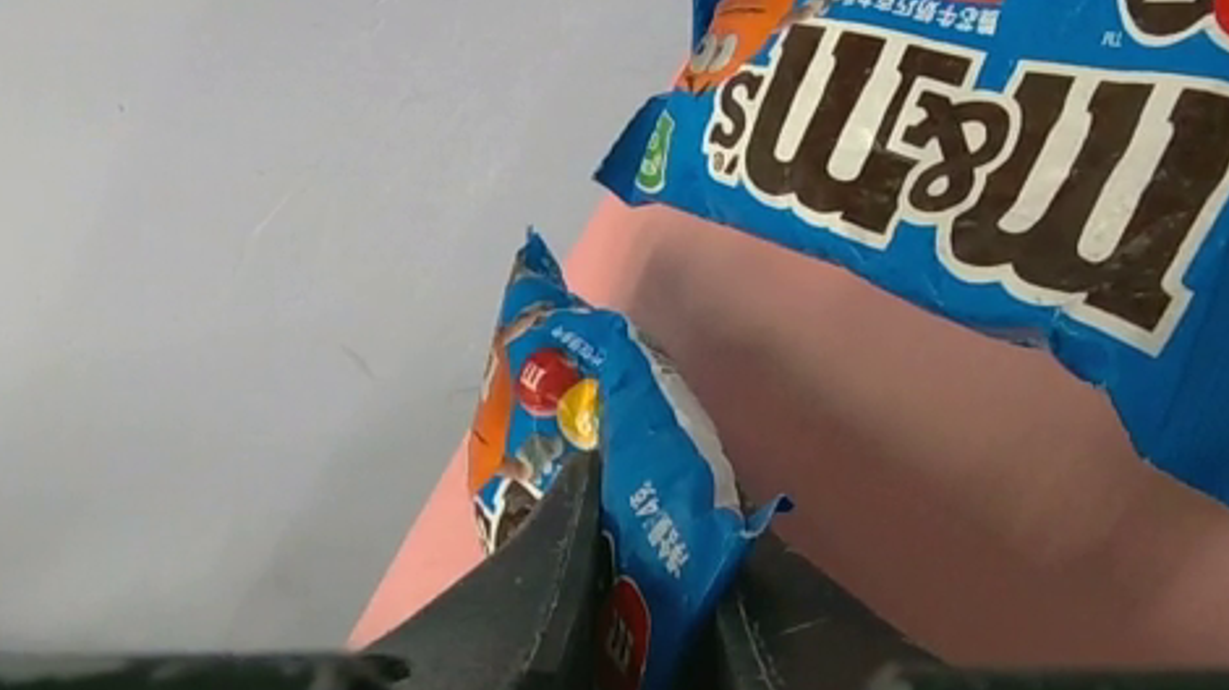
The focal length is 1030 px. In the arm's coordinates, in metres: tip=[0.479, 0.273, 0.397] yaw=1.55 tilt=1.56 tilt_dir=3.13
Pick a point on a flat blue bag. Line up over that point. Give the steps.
Flat blue bag: at (1044, 165)
Where the gripper would land: (654, 469)
Gap right in the picture ≈ 0.068 m
Gap up in the picture ≈ 0.007 m
Picture right, in the arm's axes = (cos(yaw), sin(yaw)) = (cos(1.55), sin(1.55)) = (0.021, 1.000)
Picture up, in the arm's axes = (-sin(yaw), cos(yaw)) = (-1.000, 0.021)
Move = gap right × picture right + gap up × picture up = 0.068 × (0.021, 1.000) + 0.007 × (-1.000, 0.021) = (-0.006, 0.068) m
Goal = tip + move = (0.479, 0.273) + (-0.006, 0.068) = (0.473, 0.341) m
Distance to move = √((-0.006)² + 0.068²) = 0.068 m
Lined up before the move (within 0.02 m)? 0.068 ≥ 0.02, so no
